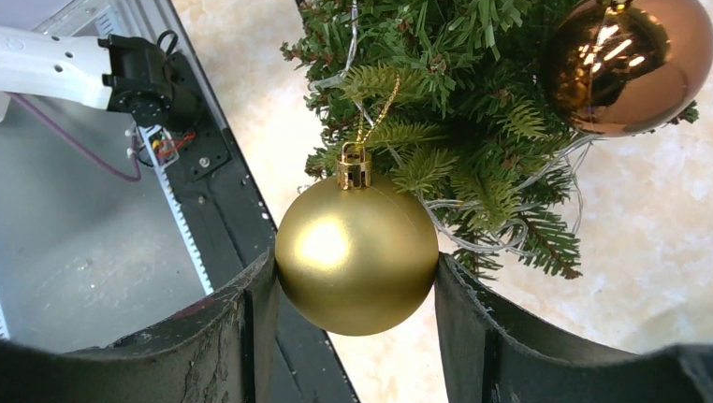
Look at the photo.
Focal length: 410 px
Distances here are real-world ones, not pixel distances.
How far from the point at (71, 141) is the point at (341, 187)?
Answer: 69 cm
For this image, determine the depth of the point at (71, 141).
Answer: 65 cm
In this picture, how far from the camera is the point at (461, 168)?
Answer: 16 cm
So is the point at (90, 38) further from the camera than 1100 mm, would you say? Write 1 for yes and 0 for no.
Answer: 0
